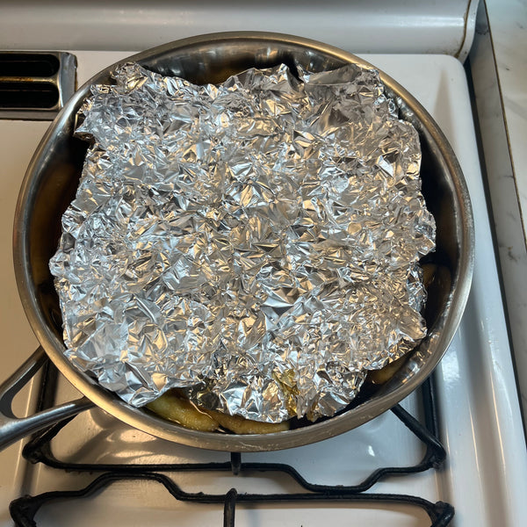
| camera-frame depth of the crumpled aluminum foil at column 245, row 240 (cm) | 46 |
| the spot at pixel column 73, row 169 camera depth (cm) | 48 |
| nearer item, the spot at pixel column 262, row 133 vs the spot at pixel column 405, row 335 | spot at pixel column 405, row 335 |
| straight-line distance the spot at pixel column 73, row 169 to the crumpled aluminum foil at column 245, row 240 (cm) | 13 |
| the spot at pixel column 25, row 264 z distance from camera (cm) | 42 |
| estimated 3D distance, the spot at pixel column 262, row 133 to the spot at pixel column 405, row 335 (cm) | 17 |
